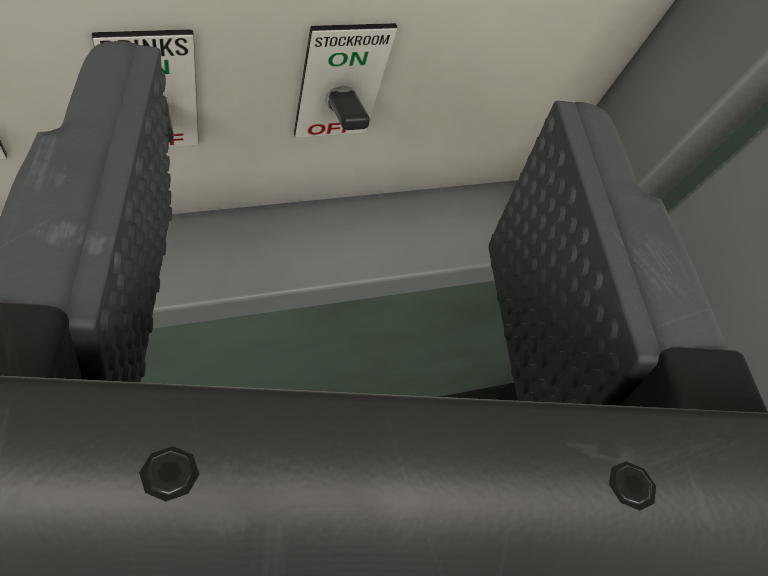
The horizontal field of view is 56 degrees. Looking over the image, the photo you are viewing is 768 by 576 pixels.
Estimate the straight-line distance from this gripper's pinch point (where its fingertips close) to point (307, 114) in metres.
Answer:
0.249

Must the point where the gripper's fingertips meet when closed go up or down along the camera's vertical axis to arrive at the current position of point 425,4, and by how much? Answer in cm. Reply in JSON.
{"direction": "up", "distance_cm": 10.3}

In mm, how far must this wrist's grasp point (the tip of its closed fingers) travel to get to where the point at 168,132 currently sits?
207

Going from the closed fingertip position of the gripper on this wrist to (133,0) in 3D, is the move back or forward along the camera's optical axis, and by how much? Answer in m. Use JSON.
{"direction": "forward", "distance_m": 0.150}

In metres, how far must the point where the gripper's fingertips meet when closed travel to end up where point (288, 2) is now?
0.197

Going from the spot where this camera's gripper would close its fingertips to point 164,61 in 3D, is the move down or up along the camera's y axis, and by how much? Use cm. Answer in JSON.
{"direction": "up", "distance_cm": 7.5}

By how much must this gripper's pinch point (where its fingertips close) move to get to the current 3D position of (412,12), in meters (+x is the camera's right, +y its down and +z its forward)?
(0.019, -0.100, 0.191)

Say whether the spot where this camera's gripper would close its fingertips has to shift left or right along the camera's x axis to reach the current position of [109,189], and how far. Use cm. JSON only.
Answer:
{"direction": "left", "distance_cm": 2.8}

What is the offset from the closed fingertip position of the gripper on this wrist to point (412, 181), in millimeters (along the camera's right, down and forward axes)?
(25, -46, 334)

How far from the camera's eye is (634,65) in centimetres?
39.4

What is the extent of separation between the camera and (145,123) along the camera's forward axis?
10.0 centimetres

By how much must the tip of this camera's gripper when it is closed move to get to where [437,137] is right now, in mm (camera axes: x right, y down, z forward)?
(38, -66, 292)

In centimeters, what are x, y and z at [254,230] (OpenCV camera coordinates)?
(-8.0, -3.5, 44.2)

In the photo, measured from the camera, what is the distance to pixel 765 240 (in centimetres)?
35.0

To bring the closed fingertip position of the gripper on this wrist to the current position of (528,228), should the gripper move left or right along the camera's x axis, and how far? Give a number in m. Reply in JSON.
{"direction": "right", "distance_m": 0.032}

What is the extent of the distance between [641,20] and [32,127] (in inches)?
11.88

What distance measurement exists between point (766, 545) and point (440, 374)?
118.4cm

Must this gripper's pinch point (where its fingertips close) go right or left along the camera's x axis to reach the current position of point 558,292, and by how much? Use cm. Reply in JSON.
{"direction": "right", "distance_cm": 3.3}

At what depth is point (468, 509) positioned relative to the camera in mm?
65
